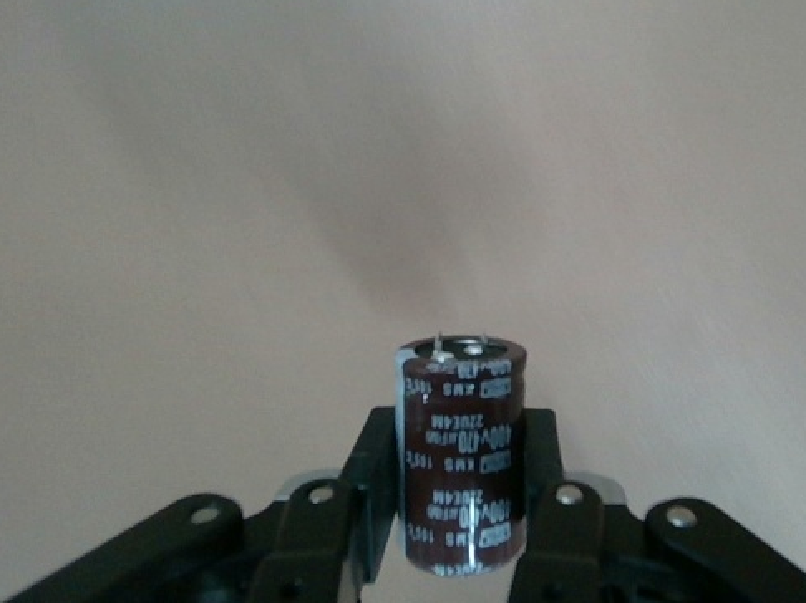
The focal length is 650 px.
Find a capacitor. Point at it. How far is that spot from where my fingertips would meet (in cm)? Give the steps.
Where the fingertips would meet: pixel (460, 468), depth ~ 16.4 cm
Capacitor: pixel (458, 459), depth ~ 13.1 cm
Forward = object depth - fingertip depth = 13.1 - 16.4 = -3.3 cm
Right of the fingertips ~ 0.2 cm
Down from the fingertips ~ -1.5 cm
Total distance = sqrt(forward**2 + right**2 + down**2) = sqrt((-3.3)**2 + 0.2**2 + (-1.5)**2) = 3.6 cm
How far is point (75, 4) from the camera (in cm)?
23.9
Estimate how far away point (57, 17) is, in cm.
23.9
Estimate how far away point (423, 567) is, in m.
0.134
